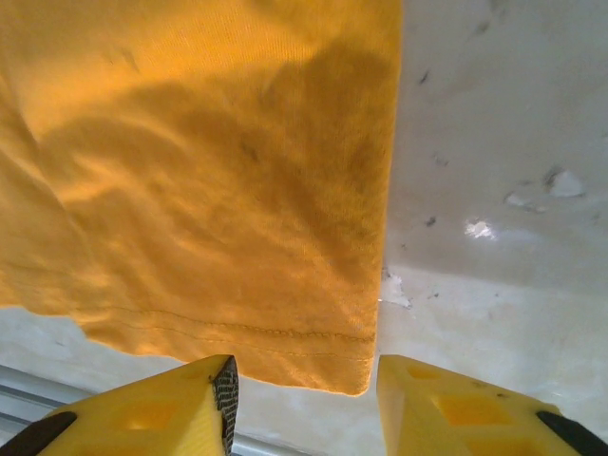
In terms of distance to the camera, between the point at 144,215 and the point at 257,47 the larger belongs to the point at 144,215.
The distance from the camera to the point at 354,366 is 126 millimetres.
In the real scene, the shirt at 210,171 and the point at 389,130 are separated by 53 millimetres, point to point.
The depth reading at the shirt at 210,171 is 113 millimetres.
